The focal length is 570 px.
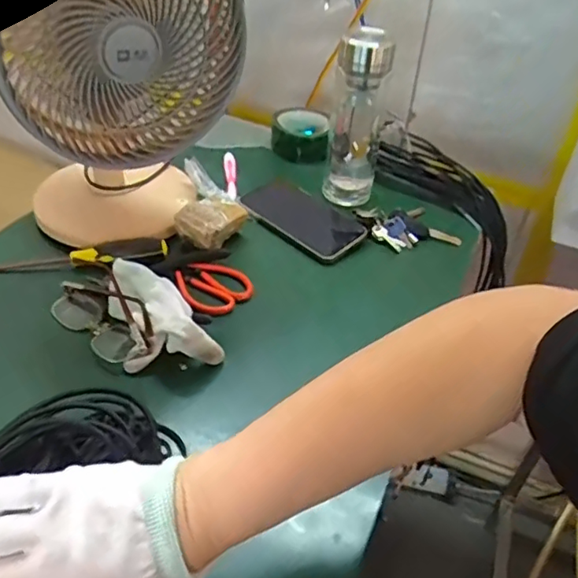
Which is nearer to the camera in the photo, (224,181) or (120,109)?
(120,109)

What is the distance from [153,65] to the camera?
522 mm

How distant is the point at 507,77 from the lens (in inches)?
36.73

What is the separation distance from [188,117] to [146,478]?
0.42 m

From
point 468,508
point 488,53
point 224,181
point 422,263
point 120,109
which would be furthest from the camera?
point 468,508

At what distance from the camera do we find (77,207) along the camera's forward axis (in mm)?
670

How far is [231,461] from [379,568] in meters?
1.07

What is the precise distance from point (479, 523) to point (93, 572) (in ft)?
3.90

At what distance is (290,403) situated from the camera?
0.32 meters

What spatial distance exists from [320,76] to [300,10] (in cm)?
11.2

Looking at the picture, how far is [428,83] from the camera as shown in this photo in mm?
984

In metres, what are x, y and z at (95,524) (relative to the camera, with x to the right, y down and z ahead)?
(-0.103, 0.126, 0.306)

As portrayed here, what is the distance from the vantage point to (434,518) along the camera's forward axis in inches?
51.39

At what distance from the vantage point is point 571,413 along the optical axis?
0.24m

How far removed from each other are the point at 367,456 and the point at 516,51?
0.86 metres

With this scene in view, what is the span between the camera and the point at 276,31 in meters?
1.04

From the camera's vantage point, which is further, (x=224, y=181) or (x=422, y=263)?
(x=224, y=181)

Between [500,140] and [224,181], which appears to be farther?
[500,140]

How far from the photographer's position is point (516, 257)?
3.407 ft

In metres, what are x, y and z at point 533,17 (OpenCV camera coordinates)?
(0.378, -0.419, 0.887)

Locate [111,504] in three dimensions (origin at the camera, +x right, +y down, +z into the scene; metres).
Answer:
(-0.097, 0.117, 0.313)

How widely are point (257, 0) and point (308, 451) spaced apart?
0.95m

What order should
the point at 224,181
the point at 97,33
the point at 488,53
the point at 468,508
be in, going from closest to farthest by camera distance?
the point at 97,33 → the point at 224,181 → the point at 488,53 → the point at 468,508
